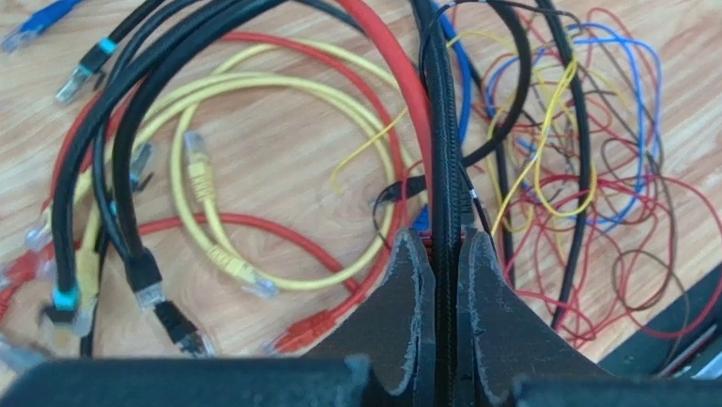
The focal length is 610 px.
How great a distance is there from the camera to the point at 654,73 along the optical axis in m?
0.456

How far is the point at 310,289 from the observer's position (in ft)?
1.225

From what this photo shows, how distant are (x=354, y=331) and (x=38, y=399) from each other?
0.181 feet

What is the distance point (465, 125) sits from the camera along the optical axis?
16.04 inches

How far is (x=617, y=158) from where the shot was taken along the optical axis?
0.431 meters

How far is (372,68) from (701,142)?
0.268 m

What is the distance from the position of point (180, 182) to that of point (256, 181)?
4.3 centimetres

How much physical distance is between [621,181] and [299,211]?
23.2 centimetres

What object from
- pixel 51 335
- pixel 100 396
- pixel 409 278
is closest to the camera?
pixel 100 396

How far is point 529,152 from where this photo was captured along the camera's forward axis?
0.411 metres

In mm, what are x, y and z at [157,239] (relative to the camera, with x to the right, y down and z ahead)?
(-113, 19, 367)

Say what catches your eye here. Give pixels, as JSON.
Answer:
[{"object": "cables", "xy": [414, 96]}]

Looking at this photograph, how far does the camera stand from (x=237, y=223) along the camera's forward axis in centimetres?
37.3

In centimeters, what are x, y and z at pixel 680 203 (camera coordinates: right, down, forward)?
(24.1, 0.1, 43.0)

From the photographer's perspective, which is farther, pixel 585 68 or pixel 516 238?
pixel 585 68

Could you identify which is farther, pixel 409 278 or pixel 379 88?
pixel 379 88

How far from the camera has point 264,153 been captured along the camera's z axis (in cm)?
38.9

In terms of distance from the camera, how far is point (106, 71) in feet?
1.256
